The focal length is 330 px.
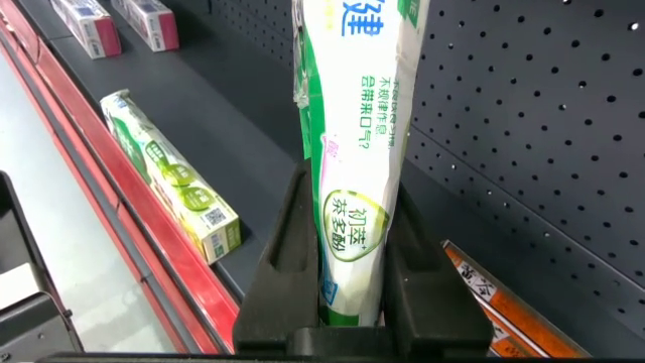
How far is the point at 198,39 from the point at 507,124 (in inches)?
18.05

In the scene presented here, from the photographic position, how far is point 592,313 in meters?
0.337

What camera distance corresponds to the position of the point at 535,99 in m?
0.309

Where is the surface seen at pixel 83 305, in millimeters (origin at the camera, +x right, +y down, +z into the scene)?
(-784, 411, 1099)

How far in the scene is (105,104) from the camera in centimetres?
35.3

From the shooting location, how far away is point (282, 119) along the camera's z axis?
44.1 cm

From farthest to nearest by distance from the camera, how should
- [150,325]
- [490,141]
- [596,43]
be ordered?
[150,325] → [490,141] → [596,43]

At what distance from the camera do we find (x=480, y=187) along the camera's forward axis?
1.279 ft

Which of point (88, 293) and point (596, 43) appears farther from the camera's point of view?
point (88, 293)

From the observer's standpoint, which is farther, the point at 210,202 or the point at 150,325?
the point at 150,325

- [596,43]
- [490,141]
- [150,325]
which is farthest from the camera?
[150,325]

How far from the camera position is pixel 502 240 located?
1.255 ft

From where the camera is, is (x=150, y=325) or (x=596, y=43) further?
(x=150, y=325)

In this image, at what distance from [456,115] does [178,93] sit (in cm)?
35.2

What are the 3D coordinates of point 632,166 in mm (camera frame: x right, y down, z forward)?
(268, -13, 277)

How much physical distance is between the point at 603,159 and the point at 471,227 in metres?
0.142

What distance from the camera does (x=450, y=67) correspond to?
0.352m

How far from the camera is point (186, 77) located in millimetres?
463

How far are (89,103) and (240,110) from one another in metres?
0.189

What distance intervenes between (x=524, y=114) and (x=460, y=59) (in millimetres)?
85

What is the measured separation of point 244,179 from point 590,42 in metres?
0.340

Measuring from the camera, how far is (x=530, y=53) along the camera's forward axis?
29.5 centimetres

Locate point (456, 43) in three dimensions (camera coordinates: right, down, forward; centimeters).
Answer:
(14.2, -14.2, 33.8)
